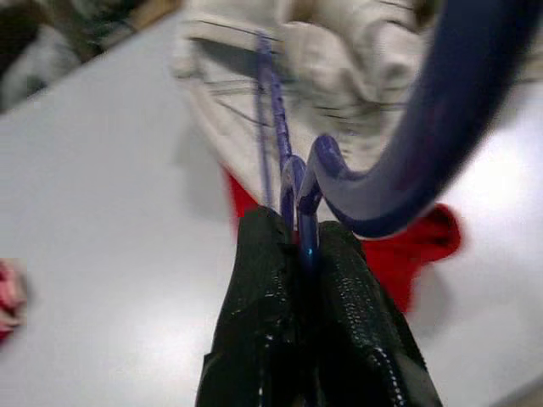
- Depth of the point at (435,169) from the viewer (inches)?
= 2
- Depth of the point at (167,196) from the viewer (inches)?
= 12
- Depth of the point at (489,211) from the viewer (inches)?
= 8
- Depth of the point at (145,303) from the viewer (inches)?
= 10
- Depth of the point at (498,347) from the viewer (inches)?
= 6
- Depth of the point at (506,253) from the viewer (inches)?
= 7
